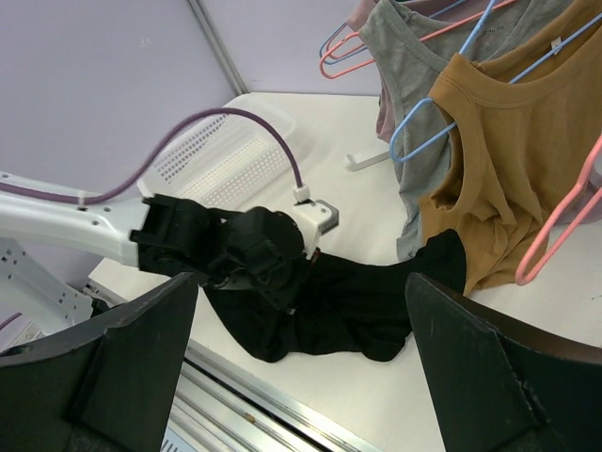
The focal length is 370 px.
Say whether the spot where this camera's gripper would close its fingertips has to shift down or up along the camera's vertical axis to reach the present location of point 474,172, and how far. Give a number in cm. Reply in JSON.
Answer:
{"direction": "up", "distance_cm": 8.0}

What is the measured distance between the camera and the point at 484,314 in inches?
3.83

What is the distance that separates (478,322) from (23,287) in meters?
0.552

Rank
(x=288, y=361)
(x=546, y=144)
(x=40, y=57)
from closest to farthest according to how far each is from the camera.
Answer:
1. (x=546, y=144)
2. (x=288, y=361)
3. (x=40, y=57)

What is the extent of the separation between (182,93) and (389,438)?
3.101ft

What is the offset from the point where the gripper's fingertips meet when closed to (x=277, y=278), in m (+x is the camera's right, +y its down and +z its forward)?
(-0.032, 0.040, 0.304)

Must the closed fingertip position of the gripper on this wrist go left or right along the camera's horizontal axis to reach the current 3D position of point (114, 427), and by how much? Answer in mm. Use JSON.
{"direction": "left", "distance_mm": 43}

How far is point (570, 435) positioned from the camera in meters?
0.061

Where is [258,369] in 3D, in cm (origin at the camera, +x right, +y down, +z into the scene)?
(-7.3, 21.9, 57.8)

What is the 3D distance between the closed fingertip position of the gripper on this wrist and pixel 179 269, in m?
0.277

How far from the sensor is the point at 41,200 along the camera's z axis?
1.197ft

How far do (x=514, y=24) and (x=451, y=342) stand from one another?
0.497 meters

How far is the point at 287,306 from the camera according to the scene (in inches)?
19.80

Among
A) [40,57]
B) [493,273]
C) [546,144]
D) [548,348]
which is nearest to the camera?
[548,348]

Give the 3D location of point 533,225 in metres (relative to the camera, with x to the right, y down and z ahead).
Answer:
(0.326, -0.006, 0.520)

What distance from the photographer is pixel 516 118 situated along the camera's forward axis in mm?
369

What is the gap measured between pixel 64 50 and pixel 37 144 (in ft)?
0.661

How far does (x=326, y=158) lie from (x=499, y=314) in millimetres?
758

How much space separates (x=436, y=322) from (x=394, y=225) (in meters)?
0.561

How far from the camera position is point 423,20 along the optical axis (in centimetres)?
43.8

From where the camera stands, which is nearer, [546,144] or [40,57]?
[546,144]

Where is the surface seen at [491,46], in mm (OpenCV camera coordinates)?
(241, -236, 470)

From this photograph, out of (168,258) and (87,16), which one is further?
(87,16)

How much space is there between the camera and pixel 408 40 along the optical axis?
0.441 m

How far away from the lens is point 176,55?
0.959 meters

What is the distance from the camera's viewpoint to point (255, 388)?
0.563 m

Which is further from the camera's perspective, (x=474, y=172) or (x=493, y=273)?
(x=493, y=273)
